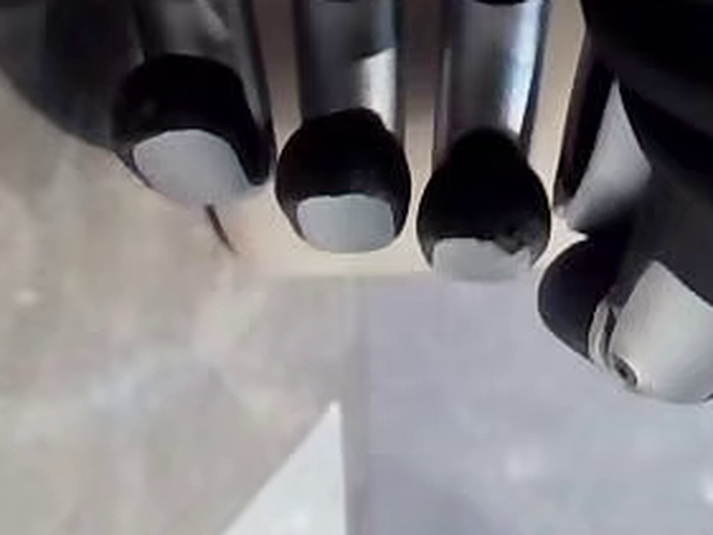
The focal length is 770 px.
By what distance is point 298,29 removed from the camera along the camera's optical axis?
0.098 metres

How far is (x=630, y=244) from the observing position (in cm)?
8.7

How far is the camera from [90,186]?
107 millimetres

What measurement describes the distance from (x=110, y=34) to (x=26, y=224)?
3.5 centimetres

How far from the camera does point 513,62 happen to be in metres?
0.097

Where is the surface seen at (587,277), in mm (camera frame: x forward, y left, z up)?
(103, -31, -1)

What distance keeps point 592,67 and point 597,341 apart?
0.035m

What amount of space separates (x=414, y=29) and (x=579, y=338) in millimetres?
52

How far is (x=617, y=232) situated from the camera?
0.328 ft

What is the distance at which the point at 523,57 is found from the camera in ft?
0.317

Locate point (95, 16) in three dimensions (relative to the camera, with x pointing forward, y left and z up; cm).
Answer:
(10.7, 3.5, 3.3)

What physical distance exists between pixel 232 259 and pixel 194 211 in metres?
0.027

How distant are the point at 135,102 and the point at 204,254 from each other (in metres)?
0.070

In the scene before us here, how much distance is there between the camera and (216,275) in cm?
16.6

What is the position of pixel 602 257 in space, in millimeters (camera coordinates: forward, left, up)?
(101, -33, 1)

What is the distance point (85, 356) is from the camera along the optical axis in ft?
0.352

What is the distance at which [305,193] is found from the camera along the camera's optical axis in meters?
0.098

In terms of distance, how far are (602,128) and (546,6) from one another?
0.016 meters
